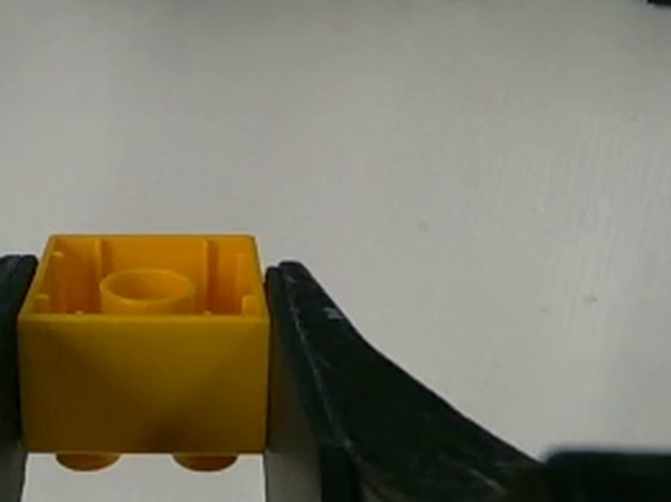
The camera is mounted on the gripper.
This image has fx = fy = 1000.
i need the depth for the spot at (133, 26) 0.486 meters
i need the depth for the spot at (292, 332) 0.113 meters
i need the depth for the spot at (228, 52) 0.468 meters
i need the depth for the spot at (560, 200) 0.407 meters
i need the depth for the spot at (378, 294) 0.401 meters
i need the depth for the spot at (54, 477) 0.389 meters
